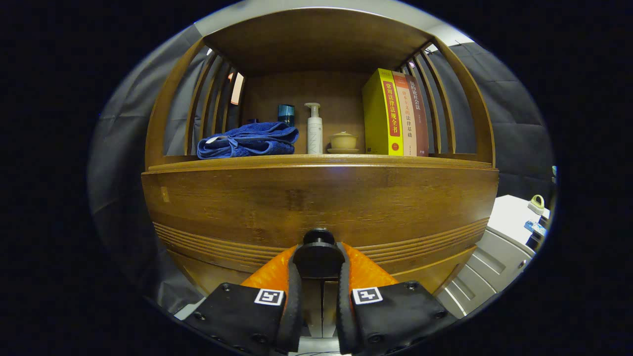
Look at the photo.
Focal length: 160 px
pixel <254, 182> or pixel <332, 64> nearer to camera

The nearer one is pixel <254, 182>.

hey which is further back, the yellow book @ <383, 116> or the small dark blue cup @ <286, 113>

Probably the small dark blue cup.

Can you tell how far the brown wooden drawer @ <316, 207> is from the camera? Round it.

The brown wooden drawer @ <316, 207> sits about 0.15 m away.

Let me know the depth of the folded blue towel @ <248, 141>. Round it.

0.24 m.

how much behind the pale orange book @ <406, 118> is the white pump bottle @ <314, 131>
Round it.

0.15 m farther.

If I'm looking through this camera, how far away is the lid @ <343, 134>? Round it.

Maybe 0.44 m.

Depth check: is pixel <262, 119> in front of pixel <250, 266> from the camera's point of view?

no

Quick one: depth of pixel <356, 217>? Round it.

Somewhere near 0.15 m.

